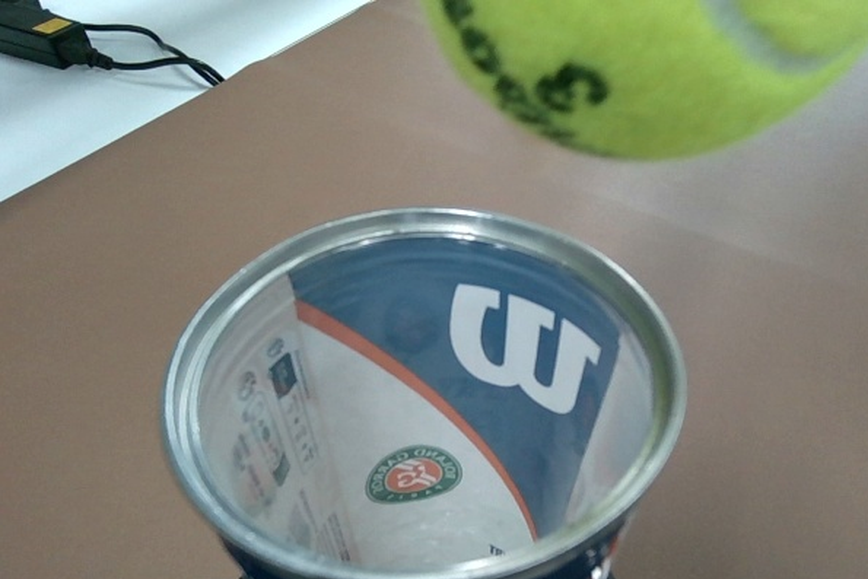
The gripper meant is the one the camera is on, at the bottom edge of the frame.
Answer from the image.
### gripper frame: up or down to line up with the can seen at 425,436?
You'd move up.

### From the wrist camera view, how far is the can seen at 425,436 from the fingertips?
Close to 3.9 cm.

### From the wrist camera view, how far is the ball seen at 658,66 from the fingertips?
Close to 13.8 cm.

